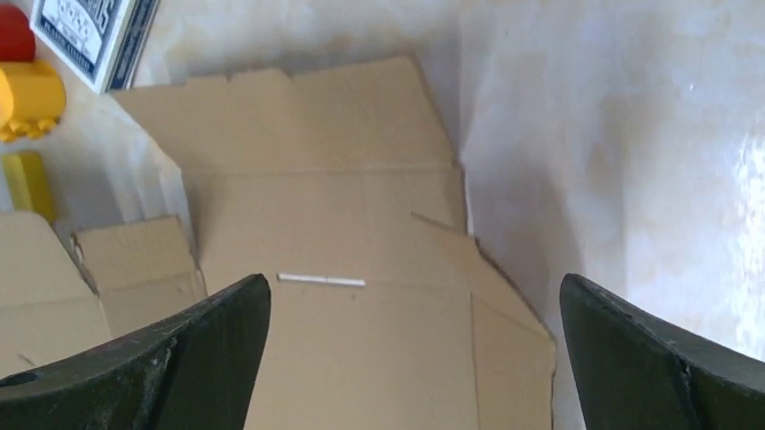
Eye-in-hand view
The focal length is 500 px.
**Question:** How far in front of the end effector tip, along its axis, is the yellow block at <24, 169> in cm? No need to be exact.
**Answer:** approx. 17 centimeters

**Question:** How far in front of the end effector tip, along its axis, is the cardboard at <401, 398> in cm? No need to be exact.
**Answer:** approx. 2 centimeters

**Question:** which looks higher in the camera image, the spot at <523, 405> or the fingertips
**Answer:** the fingertips

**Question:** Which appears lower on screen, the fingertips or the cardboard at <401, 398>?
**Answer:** the cardboard at <401, 398>

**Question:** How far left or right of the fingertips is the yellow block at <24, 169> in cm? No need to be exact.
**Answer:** left 28 centimeters

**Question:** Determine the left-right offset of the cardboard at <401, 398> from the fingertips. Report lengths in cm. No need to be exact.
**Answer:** left 1 centimeter

